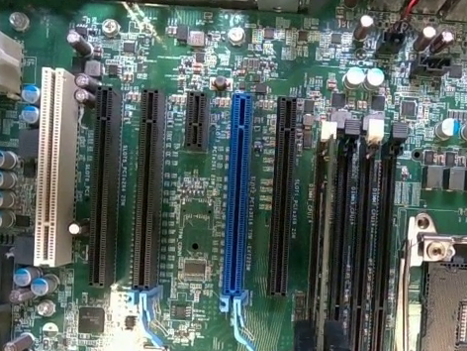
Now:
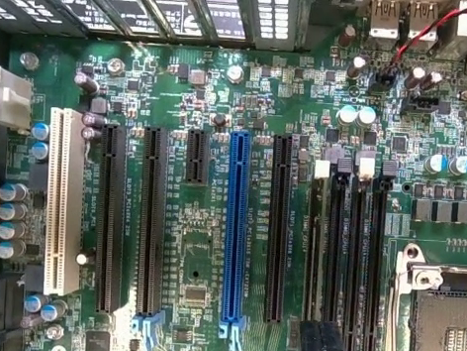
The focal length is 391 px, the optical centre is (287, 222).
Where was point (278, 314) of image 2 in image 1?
[283, 288]
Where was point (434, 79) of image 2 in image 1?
[445, 39]
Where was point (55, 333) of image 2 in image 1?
[47, 309]
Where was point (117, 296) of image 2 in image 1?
[112, 269]
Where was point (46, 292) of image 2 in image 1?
[37, 263]
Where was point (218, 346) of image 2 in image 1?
[218, 323]
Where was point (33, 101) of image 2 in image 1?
[23, 64]
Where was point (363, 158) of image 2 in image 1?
[372, 119]
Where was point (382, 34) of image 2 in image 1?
out of view
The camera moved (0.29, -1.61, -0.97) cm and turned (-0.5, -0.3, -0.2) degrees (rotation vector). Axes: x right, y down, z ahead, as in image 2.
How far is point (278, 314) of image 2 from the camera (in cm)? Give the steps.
Match in image 1: (283, 288)
Lens distortion: small
With the camera's turn undone = (283, 288) rotated by (0.5, 0.3, 0.2) degrees = (285, 284)
Shift in y = 284 − 314 = -30 px
Pixels from centre = 284 − 222 = 62 px
Depth = (focal length × move down − pixels from centre × move ahead) ÷ shift = (391 × (-1.61) − 62 × (-0.97)) ÷ (-30) = (-629.51 − (-60.14)) ÷ (-30) = -569.37 ÷ (-30) = 19.0 cm
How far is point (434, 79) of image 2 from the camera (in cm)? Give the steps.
Match in image 1: (445, 39)
Lens distortion: small
With the camera's turn undone = (445, 39) rotated by (0.5, 0.3, 0.2) degrees = (449, 35)
Shift in y = 35 − 79 = -44 px
Pixels from centre = 35 − 222 = -187 px
Depth = (focal length × move down − pixels from centre × move ahead) ÷ shift = (391 × (-1.61) − (-187) × (-0.97)) ÷ (-44) = (-629.51 − 181.39) ÷ (-44) = -810.9 ÷ (-44) = 18.4 cm
